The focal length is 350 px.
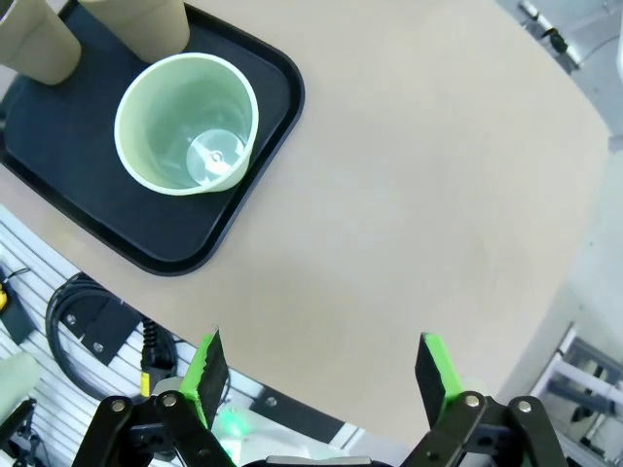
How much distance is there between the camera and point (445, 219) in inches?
15.20

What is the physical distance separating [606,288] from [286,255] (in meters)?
1.80

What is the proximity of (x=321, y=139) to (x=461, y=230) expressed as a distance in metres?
0.19

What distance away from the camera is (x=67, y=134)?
31.0 cm

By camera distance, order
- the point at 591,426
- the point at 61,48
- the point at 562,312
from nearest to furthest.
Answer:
the point at 61,48 → the point at 562,312 → the point at 591,426

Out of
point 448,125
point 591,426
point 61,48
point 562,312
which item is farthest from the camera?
point 591,426

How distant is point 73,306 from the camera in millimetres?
451

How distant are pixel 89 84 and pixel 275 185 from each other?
0.811ft

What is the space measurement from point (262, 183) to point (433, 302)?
9.32 inches

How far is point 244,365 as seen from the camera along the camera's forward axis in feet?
1.20

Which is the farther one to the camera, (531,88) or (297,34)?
(531,88)

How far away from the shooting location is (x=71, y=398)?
47.7 cm

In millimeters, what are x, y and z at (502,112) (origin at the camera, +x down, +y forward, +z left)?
(-171, 385, -243)

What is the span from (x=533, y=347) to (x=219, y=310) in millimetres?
1439

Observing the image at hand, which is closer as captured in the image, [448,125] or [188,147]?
[188,147]

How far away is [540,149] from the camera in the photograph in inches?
15.73

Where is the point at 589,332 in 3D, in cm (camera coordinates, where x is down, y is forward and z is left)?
(43.4, 133.2, -137.5)

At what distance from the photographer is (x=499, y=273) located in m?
0.41

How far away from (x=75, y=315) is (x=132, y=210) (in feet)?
0.86

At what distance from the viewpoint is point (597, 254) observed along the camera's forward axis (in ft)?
4.23

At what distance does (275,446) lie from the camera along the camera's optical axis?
501mm

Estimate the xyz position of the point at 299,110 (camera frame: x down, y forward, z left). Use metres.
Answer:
(-0.134, 0.333, 0.014)

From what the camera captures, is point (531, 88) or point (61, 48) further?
point (531, 88)
